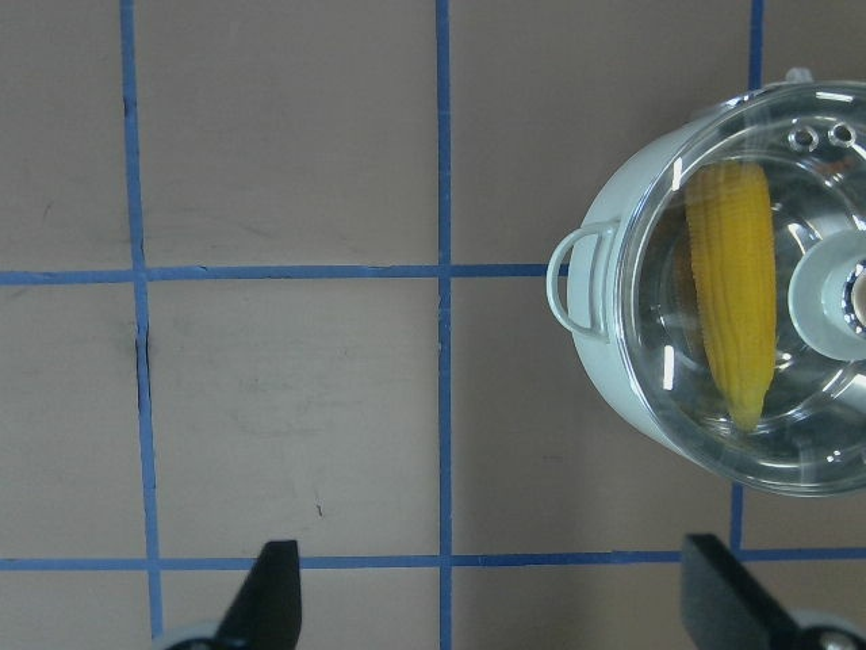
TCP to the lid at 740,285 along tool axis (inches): 9.9
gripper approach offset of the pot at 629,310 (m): 0.206
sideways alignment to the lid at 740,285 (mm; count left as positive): -184
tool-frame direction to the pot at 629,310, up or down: up
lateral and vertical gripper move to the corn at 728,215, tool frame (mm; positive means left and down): (-174, -103)
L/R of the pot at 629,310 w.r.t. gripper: right
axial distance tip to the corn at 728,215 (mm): 250
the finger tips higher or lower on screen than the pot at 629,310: lower
